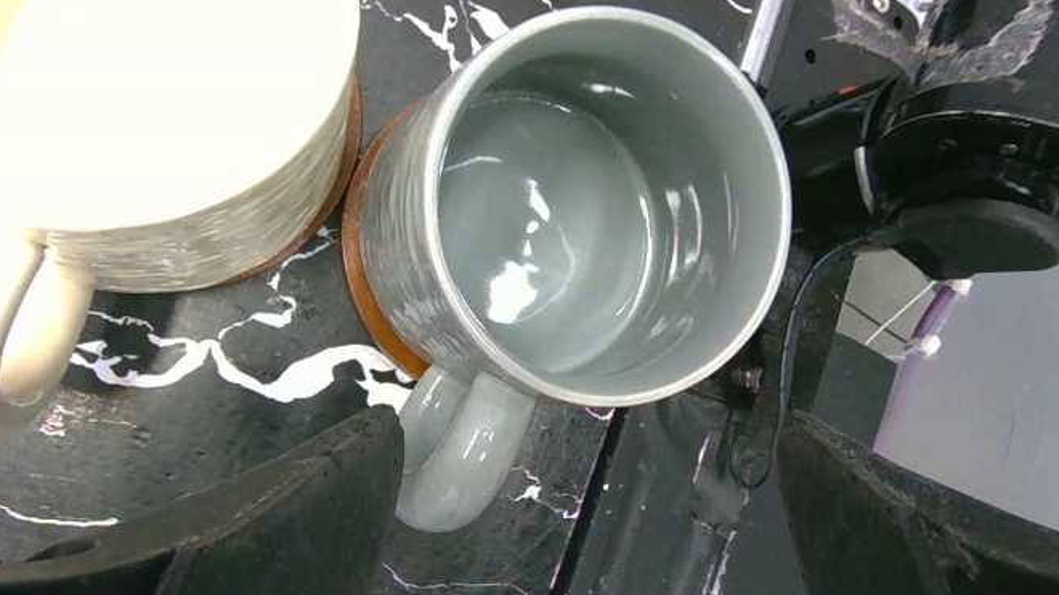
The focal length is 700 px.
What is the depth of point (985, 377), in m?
0.353
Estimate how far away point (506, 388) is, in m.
0.157
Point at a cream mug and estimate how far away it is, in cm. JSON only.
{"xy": [117, 186], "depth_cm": 11.5}
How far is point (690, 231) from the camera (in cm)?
20.2
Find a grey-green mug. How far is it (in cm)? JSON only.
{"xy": [575, 209], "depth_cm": 22.6}
